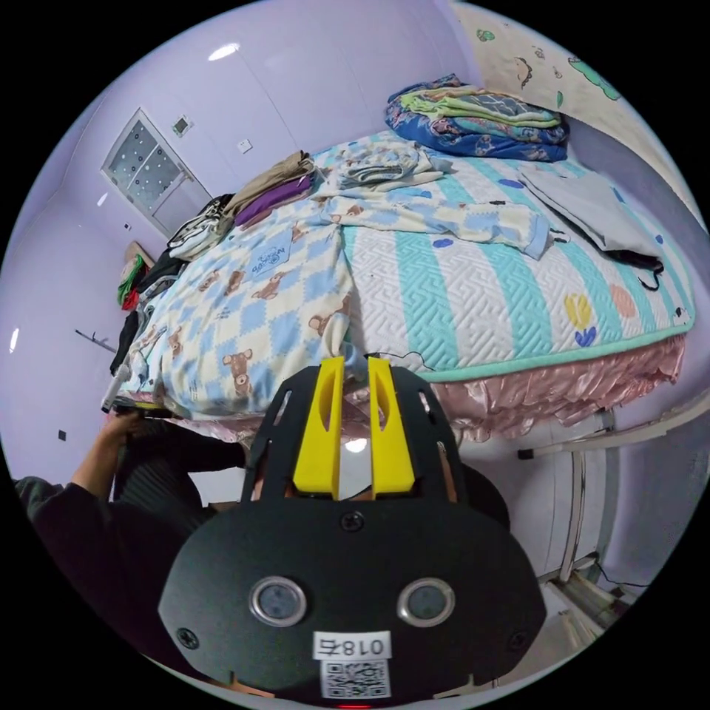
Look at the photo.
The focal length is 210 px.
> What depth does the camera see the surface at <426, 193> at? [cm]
roughly 39.0 centimetres
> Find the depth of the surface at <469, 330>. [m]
roughly 0.237 metres
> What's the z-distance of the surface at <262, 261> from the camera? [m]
roughly 0.462 metres
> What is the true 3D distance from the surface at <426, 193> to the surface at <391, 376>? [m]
roughly 0.526 metres
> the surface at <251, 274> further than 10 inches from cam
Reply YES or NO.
YES
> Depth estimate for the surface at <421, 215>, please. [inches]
roughly 12.7 inches
